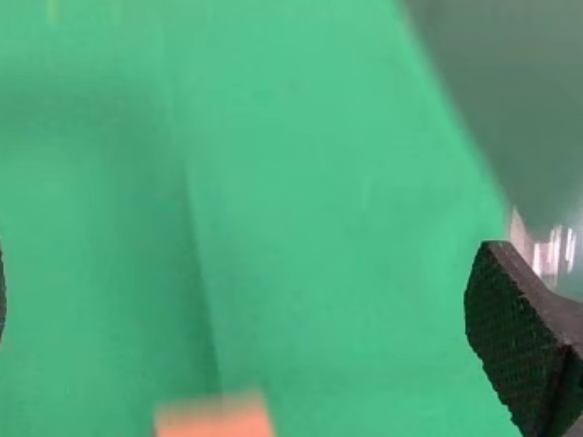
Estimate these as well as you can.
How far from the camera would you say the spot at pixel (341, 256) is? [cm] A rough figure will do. approximately 70 centimeters
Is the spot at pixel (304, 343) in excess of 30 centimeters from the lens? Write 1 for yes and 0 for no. 1
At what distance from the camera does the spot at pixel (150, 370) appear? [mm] approximately 595 millimeters
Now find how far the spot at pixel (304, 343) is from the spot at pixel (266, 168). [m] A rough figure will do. approximately 0.20 meters
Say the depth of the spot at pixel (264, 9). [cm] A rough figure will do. approximately 91 centimeters
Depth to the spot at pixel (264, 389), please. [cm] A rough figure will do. approximately 60 centimeters
